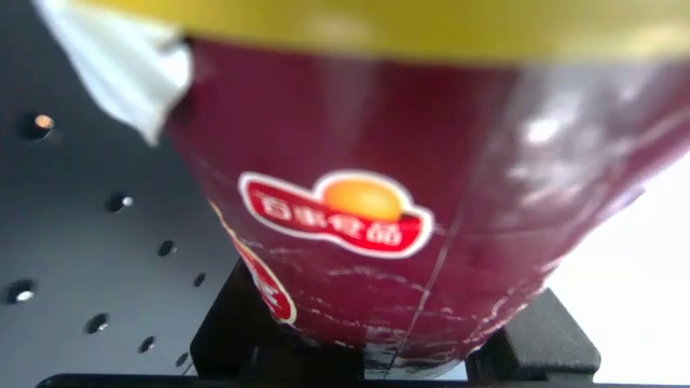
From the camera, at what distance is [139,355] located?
0.352 ft

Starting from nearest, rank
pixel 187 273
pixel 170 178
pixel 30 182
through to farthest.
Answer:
pixel 30 182 < pixel 170 178 < pixel 187 273

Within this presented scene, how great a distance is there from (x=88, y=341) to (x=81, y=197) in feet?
0.14

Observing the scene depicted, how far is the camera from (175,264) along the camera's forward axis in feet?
0.34

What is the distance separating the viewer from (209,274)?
12.2 centimetres

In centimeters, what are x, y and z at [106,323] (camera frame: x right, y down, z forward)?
(-6.2, 3.3, 9.0)

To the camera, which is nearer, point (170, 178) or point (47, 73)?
point (47, 73)

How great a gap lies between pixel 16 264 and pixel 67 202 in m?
0.01

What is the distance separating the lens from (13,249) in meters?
0.06

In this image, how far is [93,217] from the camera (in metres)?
0.07

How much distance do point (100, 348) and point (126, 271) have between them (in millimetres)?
24

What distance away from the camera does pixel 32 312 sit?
72 mm

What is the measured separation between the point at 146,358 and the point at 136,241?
4.8 centimetres

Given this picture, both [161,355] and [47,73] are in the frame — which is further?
[161,355]

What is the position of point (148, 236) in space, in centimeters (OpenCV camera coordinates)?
(-5.1, 1.0, 9.0)

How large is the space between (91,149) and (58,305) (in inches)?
1.40

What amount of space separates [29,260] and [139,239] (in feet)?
0.08

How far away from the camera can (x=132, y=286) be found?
3.64 inches

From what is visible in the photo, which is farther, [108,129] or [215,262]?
[215,262]

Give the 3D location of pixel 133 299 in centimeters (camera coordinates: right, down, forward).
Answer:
(-5.8, 2.7, 9.5)

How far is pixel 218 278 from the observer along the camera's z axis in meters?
0.13

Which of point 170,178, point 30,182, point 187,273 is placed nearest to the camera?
point 30,182

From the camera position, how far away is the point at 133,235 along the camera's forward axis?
0.281 ft
